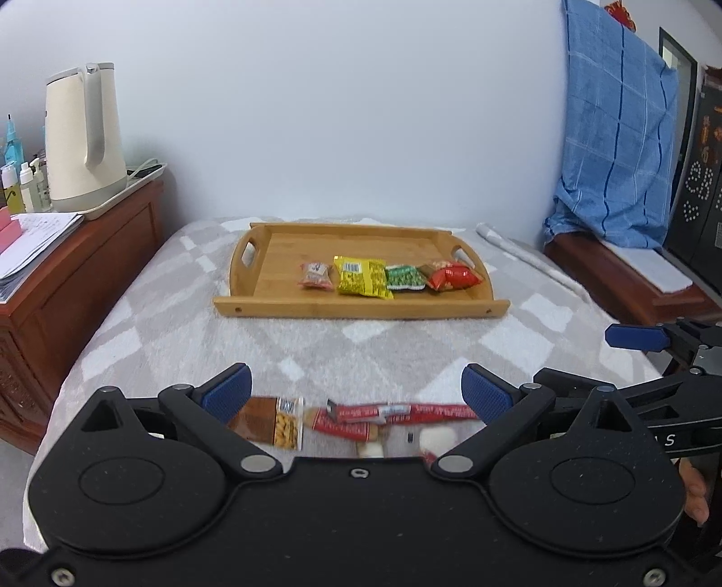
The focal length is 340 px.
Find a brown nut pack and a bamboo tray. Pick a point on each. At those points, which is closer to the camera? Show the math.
Brown nut pack: at (270, 422), depth ≈ 27.2 cm
Bamboo tray: at (280, 309), depth ≈ 39.5 cm
Compare the depths: 27.2 < 39.5
Closer: brown nut pack
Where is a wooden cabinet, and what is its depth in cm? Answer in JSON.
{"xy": [81, 289], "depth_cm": 37.4}
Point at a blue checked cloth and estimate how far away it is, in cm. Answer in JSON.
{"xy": [619, 149], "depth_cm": 61.3}
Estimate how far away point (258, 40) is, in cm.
54.4
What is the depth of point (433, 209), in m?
0.79
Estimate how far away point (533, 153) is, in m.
0.71
